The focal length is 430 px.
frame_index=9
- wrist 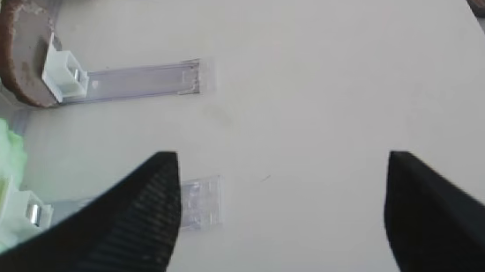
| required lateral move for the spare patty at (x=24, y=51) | Left. |
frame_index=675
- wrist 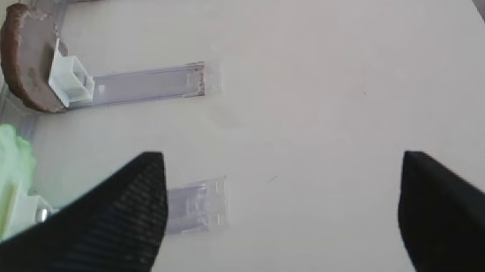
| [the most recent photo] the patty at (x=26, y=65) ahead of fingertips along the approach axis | 0.21 m. |
